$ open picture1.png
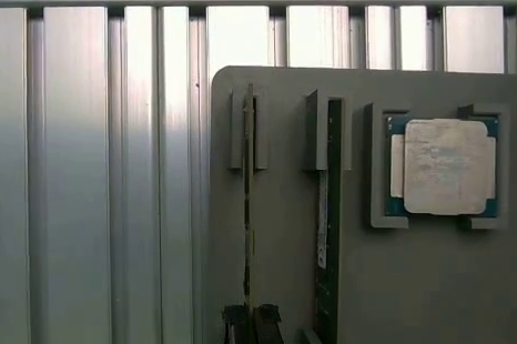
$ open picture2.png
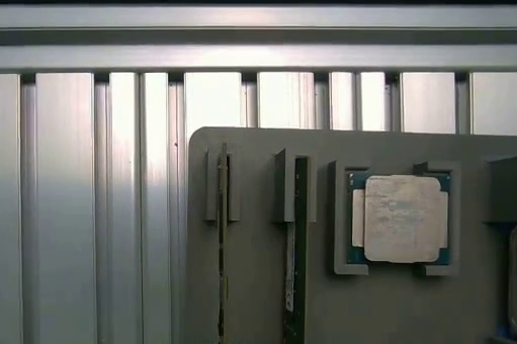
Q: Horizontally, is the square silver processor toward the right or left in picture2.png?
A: right
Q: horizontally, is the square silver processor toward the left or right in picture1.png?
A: right
